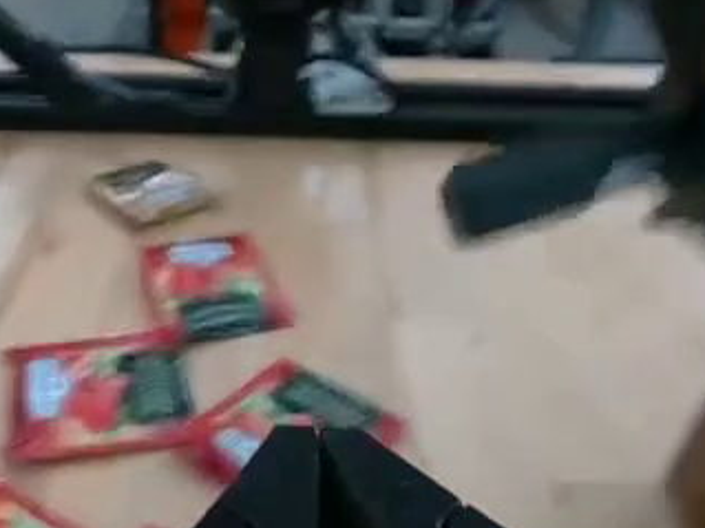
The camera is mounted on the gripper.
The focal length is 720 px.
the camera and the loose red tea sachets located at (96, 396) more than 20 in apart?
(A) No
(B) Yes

(A)

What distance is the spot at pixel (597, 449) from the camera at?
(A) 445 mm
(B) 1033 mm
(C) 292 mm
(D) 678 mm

(C)

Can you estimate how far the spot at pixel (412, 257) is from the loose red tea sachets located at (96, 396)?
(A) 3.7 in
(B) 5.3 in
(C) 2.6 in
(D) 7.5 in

(D)

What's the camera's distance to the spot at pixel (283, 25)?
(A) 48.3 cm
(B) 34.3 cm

(A)

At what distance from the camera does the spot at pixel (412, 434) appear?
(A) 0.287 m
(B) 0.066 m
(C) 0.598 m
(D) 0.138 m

(A)

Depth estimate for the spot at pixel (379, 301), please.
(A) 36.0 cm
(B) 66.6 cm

(A)

